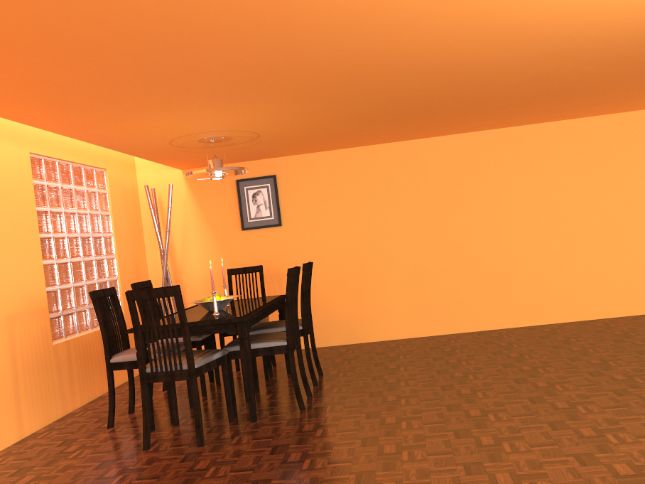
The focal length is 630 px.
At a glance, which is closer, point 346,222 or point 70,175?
point 70,175

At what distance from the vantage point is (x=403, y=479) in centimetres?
237

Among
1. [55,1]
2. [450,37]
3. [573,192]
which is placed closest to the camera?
[55,1]

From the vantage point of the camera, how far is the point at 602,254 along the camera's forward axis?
528 cm

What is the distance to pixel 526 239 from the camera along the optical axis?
211 inches

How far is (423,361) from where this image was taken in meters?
4.46

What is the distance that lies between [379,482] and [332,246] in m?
3.30

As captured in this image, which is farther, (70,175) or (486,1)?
(70,175)

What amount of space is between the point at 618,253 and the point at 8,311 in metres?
4.61

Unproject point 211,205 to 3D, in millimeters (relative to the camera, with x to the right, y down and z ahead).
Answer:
(-995, -331, 5677)

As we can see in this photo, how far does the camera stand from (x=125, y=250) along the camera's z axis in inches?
210

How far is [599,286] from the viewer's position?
17.4ft

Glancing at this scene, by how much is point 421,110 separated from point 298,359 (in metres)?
1.80

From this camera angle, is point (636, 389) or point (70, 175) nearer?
point (636, 389)

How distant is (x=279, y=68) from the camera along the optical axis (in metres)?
2.81

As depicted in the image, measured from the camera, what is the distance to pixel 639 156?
17.2ft

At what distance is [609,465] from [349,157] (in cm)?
370

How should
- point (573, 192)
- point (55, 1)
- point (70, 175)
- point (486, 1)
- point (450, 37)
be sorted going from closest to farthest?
point (55, 1) → point (486, 1) → point (450, 37) → point (70, 175) → point (573, 192)

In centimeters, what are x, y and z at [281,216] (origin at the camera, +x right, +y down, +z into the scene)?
(-36, -23, 560)

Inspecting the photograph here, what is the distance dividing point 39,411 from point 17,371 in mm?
329

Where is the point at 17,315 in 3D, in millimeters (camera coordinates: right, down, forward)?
(-1800, 436, 3764)

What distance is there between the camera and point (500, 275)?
212 inches

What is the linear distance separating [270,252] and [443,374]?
7.13 feet
